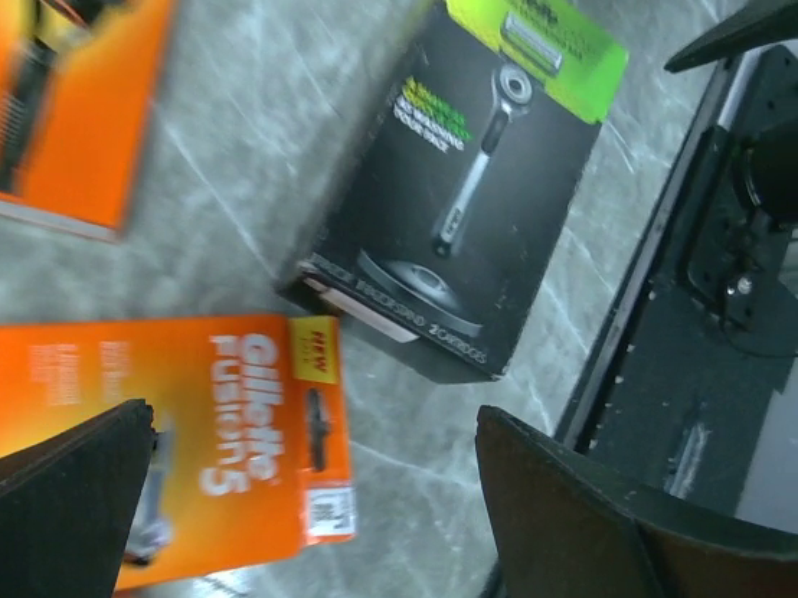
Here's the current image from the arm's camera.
On which side, left or right, of the fingers is the orange pack located at [12, 101]?
Answer:
Looks like left.
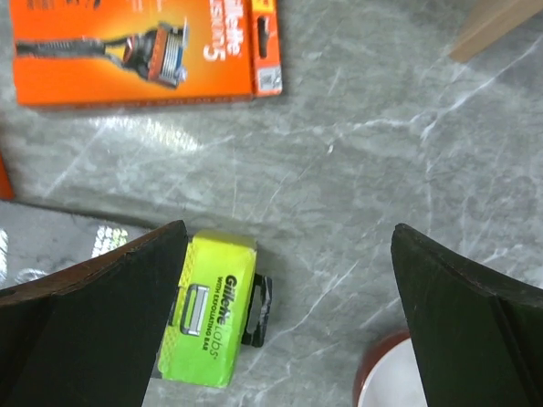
On which side, left or right, of the fingers is the orange pack located at [102, 39]?
Answer:
Looks like left.
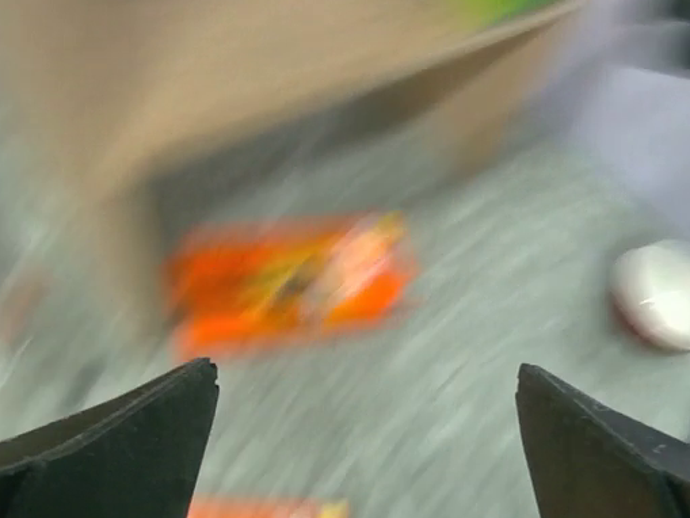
On which side, left or right, of the fingers is the orange pack located at [302, 280]?
Answer:
Looks like left.
